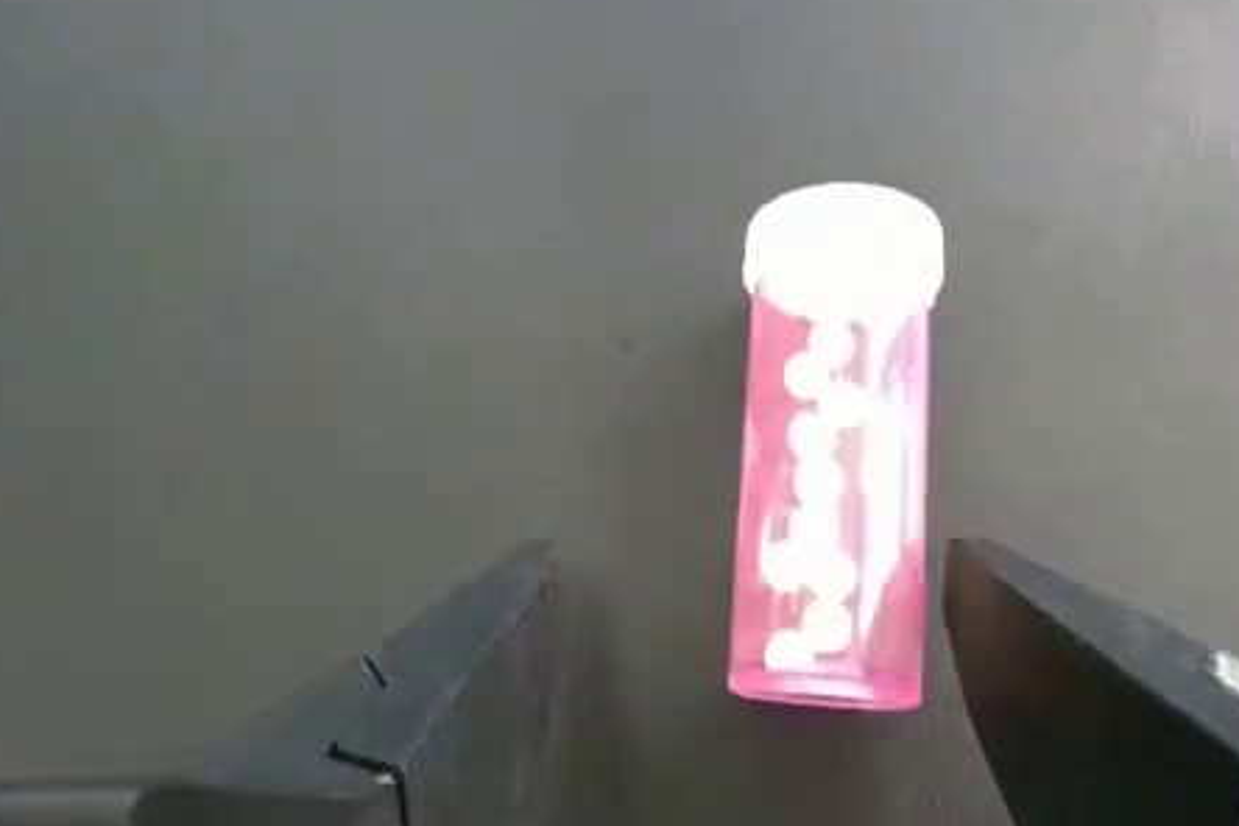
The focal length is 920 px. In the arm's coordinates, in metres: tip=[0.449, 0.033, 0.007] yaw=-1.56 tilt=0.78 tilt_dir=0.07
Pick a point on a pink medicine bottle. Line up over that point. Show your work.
Pink medicine bottle: at (832, 467)
Spot straight below the gripper: (776, 586)
Offset right in the picture ≈ 0.006 m
Offset up in the picture ≈ 0.011 m
Picture right, in the arm's axes = (cos(yaw), sin(yaw)) = (cos(-1.56), sin(-1.56)) = (0.011, -1.000)
Picture up, in the arm's axes = (-sin(yaw), cos(yaw)) = (1.000, 0.011)
Move = offset right × picture right + offset up × picture up = 0.006 × (0.011, -1.000) + 0.011 × (1.000, 0.011) = (0.011, -0.006) m
New position = tip + move = (0.449, 0.033) + (0.011, -0.006) = (0.460, 0.027) m
Distance to move = √(0.011² + (-0.006)²) = 0.013 m
Already lined up (within 0.02 m)? 0.013 < 0.02, so yes
